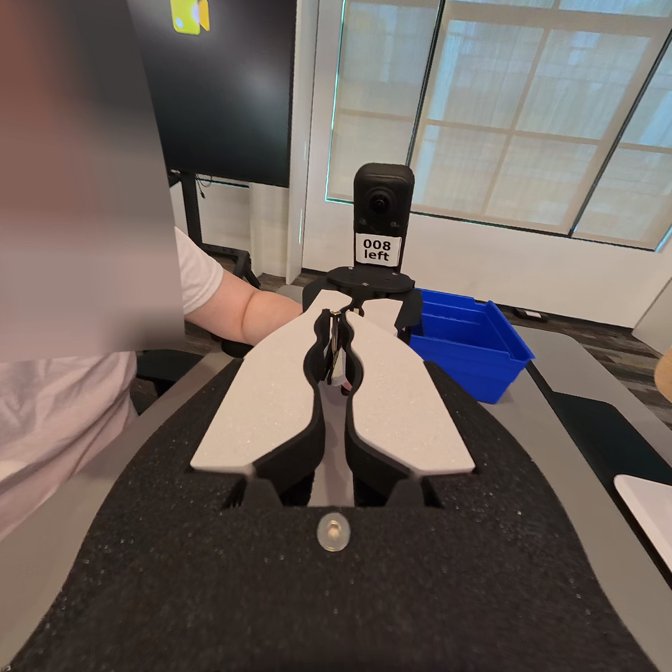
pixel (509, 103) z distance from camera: 2.23 metres.
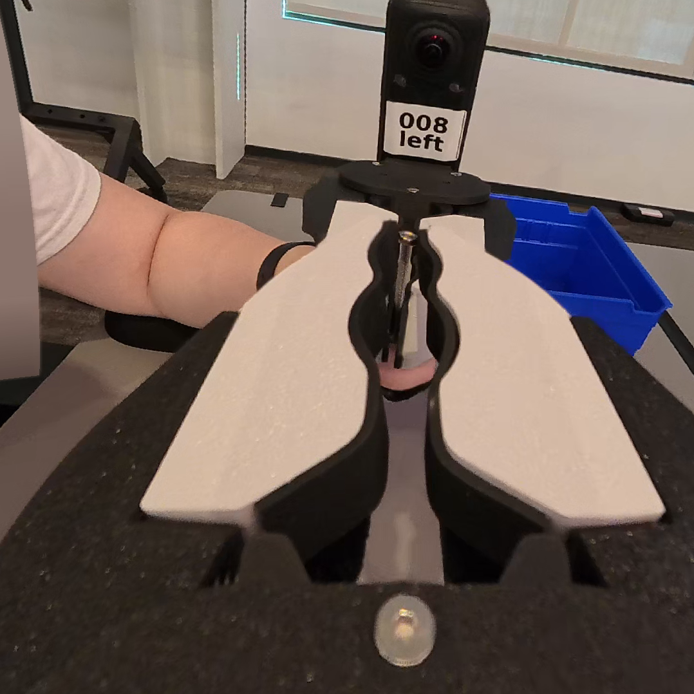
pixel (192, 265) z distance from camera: 0.41 metres.
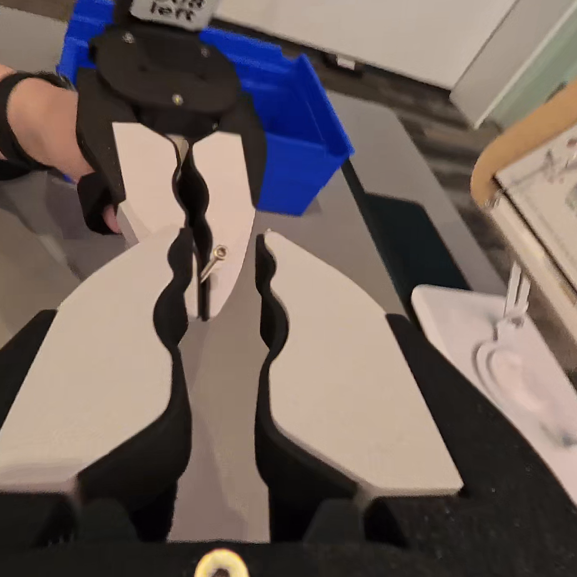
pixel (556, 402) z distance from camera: 0.50 metres.
